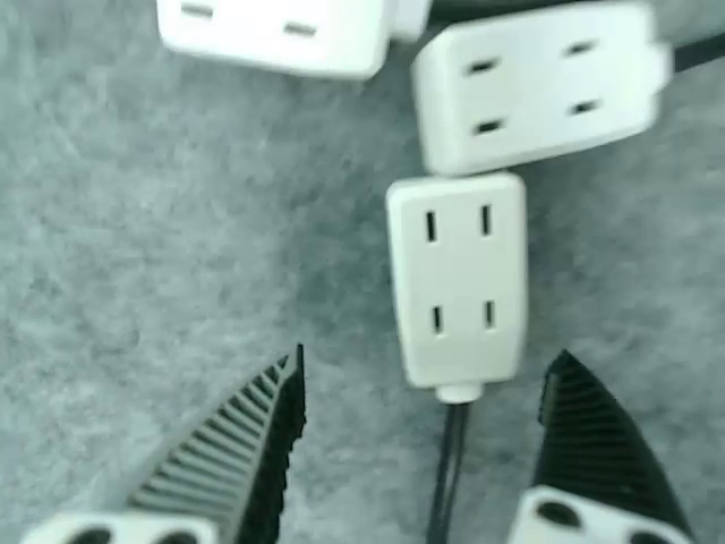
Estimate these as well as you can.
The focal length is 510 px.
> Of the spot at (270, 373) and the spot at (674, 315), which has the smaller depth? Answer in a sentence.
Comparing the spot at (270, 373) with the spot at (674, 315), the nearer to the camera is the spot at (270, 373).
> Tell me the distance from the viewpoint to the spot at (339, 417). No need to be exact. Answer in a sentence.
The camera sees the spot at (339, 417) at a depth of 14 cm.
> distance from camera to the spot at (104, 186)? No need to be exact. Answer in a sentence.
The spot at (104, 186) is at a depth of 13 cm.
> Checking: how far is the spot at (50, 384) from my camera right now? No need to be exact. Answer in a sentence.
Seen from the camera, the spot at (50, 384) lies at a depth of 14 cm.
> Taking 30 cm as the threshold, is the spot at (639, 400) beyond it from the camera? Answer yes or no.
no
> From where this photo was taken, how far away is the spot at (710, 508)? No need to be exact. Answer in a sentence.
The spot at (710, 508) has a depth from the camera of 15 cm.
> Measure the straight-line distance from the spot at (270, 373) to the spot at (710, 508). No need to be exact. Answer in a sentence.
The spot at (270, 373) and the spot at (710, 508) are 13 cm apart.
